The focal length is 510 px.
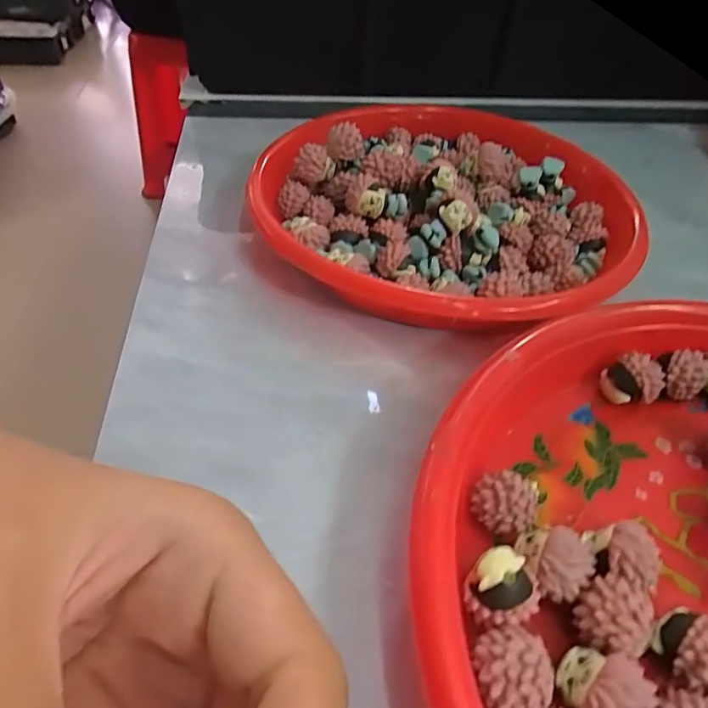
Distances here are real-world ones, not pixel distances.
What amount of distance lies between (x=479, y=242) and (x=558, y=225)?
0.052m

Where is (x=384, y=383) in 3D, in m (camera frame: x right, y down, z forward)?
(0.013, 0.012, 0.208)

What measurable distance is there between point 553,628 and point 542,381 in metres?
0.085

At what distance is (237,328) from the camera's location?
0.738 ft

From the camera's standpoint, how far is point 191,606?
9.3 cm

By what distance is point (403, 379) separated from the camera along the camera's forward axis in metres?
0.210

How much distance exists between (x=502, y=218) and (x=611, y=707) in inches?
8.10

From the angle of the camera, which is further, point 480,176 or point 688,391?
point 480,176

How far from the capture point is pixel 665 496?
0.178m

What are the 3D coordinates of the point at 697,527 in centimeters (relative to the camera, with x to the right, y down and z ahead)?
(11.3, 5.7, 16.9)

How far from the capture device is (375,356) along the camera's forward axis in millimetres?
218

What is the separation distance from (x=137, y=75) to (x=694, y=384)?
188.8cm

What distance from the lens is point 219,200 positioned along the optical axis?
0.287 meters

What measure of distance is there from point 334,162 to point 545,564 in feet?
0.713

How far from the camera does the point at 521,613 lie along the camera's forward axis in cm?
13.5

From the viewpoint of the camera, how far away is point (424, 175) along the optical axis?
0.263 metres

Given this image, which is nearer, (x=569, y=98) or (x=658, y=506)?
(x=658, y=506)

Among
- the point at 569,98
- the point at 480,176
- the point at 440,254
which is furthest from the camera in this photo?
the point at 569,98

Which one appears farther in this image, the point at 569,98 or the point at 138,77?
the point at 138,77

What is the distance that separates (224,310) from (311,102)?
0.248 m

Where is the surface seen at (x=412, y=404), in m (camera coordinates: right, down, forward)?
(0.023, 0.020, 0.200)

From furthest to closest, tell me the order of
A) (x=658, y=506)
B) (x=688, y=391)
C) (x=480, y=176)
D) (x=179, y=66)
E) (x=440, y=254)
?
(x=179, y=66), (x=480, y=176), (x=440, y=254), (x=688, y=391), (x=658, y=506)

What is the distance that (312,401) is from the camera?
0.202m
